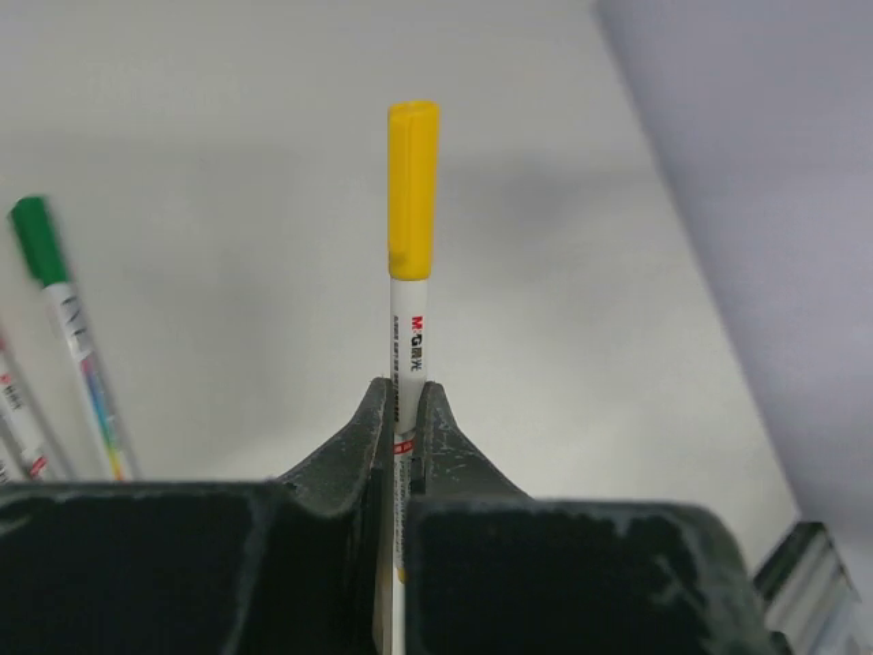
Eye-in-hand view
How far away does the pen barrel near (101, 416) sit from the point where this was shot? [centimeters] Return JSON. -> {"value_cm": 22.6}
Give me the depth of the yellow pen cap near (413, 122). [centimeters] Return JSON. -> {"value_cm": 11.5}
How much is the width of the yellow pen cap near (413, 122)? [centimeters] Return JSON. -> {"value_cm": 1.0}
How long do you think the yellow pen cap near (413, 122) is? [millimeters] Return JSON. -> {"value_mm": 40}
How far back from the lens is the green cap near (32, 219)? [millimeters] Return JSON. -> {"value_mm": 229}
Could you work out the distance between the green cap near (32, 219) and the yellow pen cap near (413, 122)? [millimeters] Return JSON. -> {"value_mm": 206}
